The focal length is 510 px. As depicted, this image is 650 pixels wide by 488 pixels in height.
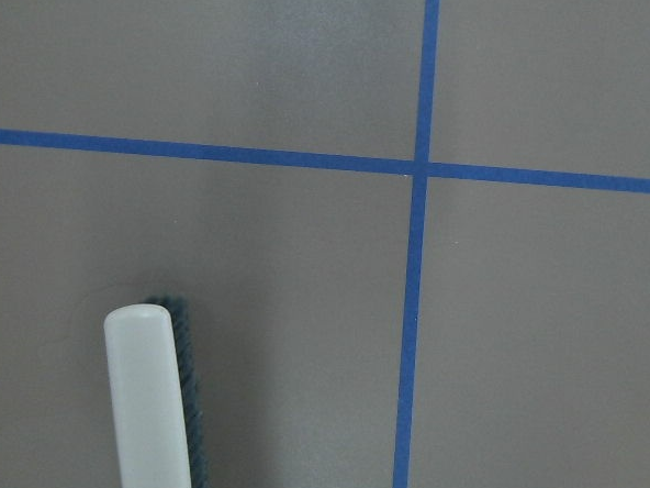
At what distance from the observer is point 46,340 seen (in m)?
0.333

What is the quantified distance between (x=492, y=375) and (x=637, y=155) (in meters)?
0.180

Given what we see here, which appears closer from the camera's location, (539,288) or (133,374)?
(133,374)

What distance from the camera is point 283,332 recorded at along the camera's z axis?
1.111 feet

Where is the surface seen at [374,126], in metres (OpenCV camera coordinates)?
(0.034, -0.079, 0.343)

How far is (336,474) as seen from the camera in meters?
0.338

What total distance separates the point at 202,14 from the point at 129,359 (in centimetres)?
22.8

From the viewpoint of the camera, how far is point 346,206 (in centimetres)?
34.1

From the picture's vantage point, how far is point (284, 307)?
0.339 metres

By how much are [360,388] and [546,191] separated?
0.599 ft

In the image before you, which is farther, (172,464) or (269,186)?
(269,186)

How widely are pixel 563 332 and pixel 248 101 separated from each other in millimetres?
263

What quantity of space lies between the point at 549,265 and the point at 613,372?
0.084 metres

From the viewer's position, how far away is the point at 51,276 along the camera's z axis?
1.095 ft

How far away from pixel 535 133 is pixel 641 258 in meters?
0.112

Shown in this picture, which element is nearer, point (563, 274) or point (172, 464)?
point (172, 464)

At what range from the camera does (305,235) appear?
0.340m

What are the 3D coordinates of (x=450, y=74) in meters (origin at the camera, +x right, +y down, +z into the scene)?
(0.085, -0.115, 0.345)

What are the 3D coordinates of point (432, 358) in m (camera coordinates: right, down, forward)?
(0.072, 0.077, 0.341)

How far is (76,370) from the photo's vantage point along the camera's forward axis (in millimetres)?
334

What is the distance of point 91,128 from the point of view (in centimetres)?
33.6
